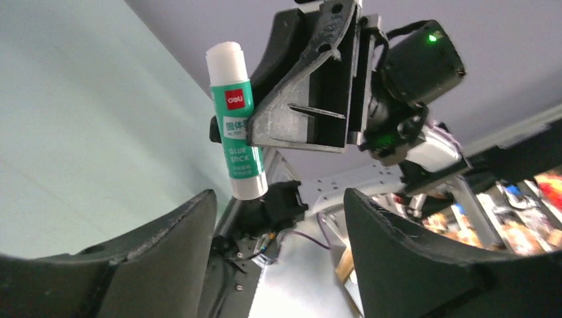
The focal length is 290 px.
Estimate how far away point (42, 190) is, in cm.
34.5
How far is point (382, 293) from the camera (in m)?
0.096
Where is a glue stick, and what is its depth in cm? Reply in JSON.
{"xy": [230, 86], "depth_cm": 13.0}
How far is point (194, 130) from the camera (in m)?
0.613
